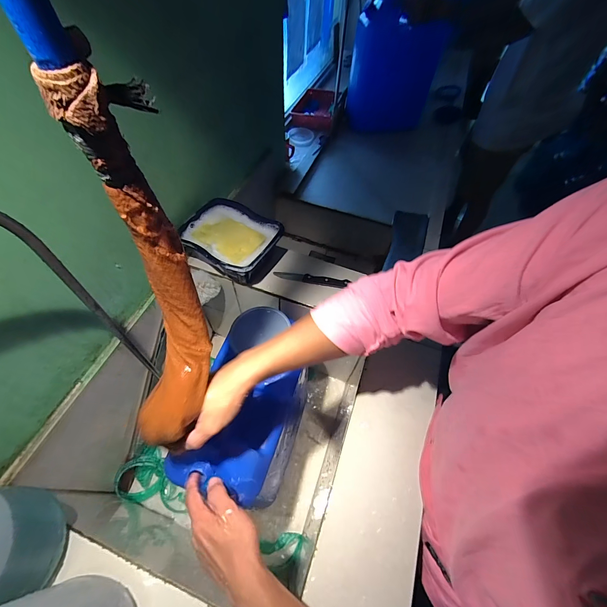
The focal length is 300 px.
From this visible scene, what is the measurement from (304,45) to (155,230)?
1.638m

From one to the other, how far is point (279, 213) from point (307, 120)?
1.852 feet

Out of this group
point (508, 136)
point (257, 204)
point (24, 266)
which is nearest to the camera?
point (24, 266)

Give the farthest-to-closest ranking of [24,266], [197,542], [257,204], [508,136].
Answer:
1. [508,136]
2. [257,204]
3. [24,266]
4. [197,542]

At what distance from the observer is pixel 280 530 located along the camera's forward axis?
0.729m

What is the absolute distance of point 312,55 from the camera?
150.7cm

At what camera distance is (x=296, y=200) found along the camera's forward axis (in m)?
1.106

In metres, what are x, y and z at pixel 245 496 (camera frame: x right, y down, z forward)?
(-0.086, 0.286, 0.445)

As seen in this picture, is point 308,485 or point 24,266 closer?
point 24,266

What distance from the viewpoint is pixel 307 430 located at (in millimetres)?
861

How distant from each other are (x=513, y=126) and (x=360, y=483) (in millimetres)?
1346

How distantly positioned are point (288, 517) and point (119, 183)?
82.3 cm

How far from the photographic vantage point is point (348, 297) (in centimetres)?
37.6

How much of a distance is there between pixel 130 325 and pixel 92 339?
8.0 cm

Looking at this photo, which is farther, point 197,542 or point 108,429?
point 108,429

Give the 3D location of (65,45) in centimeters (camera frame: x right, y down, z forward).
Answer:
(-12.2, -13.2, 15.4)

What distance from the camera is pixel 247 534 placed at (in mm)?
345

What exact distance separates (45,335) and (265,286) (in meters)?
0.390

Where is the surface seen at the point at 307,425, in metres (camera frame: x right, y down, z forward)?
(0.010, 0.353, 0.870)

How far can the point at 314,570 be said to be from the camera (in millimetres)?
420

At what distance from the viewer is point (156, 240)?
9.94 inches

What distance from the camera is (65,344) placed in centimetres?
49.9

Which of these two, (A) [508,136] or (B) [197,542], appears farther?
(A) [508,136]
